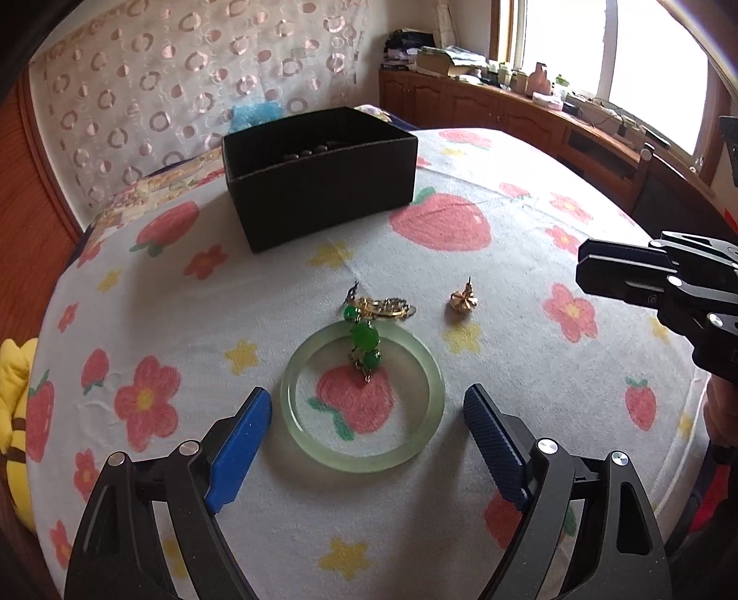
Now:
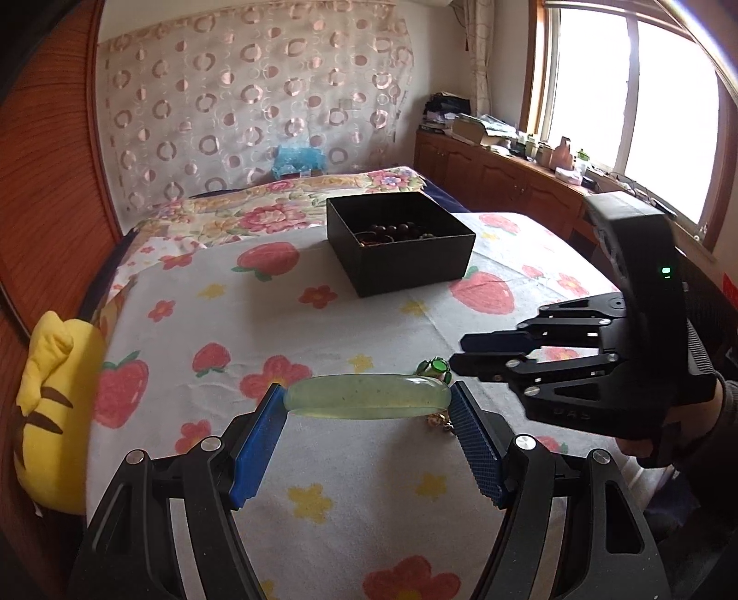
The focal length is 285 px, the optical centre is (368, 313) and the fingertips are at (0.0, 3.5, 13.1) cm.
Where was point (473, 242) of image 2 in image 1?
[415, 151]
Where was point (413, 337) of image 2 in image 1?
[323, 302]
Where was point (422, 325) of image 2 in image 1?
[340, 281]
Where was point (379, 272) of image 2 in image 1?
[270, 211]
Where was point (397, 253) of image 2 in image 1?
[290, 178]
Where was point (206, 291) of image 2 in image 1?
[104, 282]
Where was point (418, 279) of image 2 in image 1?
[338, 213]
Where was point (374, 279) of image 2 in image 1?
[265, 223]
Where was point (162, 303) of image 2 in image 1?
[69, 308]
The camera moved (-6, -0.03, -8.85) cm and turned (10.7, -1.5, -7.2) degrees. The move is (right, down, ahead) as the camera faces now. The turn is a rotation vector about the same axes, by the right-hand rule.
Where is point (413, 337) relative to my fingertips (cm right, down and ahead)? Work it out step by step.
Same point in image 1: (323, 302)
Lens distortion: small
Corrected for the turn = (323, 302) rotated by (-10.7, 1.5, 7.2) degrees = (329, 350)
Disparity in x = 329 - 413 = -84 px
Pixels from centre = 329 - 368 = -39 px
Depth = (focal length · move right - pixels from centre · move ahead) / disparity = (285 · (-6) - (-39) · (-8.85)) / (-84) = (-1710 - 345.15) / (-84) = -2055.15 / (-84) = 24.5 cm
Right of the camera = (x - centre x) · depth / focal length = (413 - 368) · 24.5 / 285 = 3.9 cm
Down from the camera = (y - centre y) · depth / focal length = (337 - 313) · 24.5 / 285 = 2.1 cm
Offset = (right, down, depth) - fingertips = (3.9, 2.1, 24.5) - (0.0, 3.5, 13.1) = (3.9, -1.4, 11.4) cm
Would closing now pinch that exact spot? no
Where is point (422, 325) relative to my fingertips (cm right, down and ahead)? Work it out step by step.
Same point in image 1: (340, 281)
Lens distortion: small
Corrected for the turn = (340, 281) rotated by (-10.7, 1.5, 7.2) degrees = (348, 332)
Disparity in x = 348 - 422 = -74 px
Pixels from centre = 348 - 368 = -20 px
Depth = (focal length · move right - pixels from centre · move ahead) / disparity = (285 · (-6) - (-20) · (-8.85)) / (-74) = (-1710 - 177) / (-74) = -1887 / (-74) = 25.5 cm
Right of the camera = (x - centre x) · depth / focal length = (422 - 368) · 25.5 / 285 = 4.8 cm
Down from the camera = (y - centre y) · depth / focal length = (325 - 313) · 25.5 / 285 = 1.1 cm
Offset = (right, down, depth) - fingertips = (4.8, 1.1, 25.5) - (0.0, 3.5, 13.1) = (4.8, -2.4, 12.4) cm
Would closing now pinch that exact spot? no
